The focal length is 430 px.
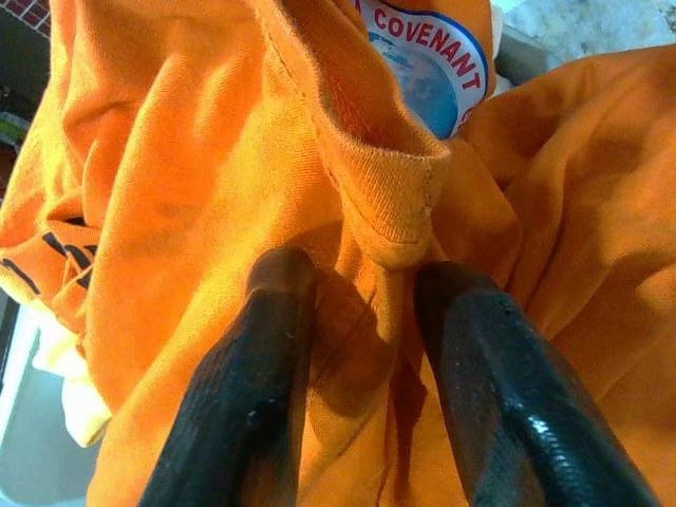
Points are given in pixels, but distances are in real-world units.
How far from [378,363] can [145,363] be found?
0.268ft

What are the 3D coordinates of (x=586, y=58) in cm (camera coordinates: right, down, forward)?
(9.2, -7.2, 15.5)

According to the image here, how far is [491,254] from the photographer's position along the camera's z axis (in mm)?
124

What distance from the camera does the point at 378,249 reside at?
80mm

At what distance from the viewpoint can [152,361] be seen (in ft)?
0.438

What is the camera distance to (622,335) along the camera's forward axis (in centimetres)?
10.7

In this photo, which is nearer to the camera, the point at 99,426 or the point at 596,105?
the point at 596,105

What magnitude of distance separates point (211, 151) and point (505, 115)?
0.353 ft

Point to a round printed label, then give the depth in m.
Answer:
(429,57), 0.142 m

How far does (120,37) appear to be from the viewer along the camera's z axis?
120 mm

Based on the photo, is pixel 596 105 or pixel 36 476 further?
pixel 36 476

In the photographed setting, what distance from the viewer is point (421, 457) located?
10.4 cm

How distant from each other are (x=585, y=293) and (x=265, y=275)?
0.085 metres

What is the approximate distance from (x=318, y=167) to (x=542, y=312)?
0.072 metres

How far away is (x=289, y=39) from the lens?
0.077 meters

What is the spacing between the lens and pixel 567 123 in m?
0.136

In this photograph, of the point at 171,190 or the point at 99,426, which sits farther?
the point at 99,426

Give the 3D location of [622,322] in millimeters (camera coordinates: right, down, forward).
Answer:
(74, 18, 108)
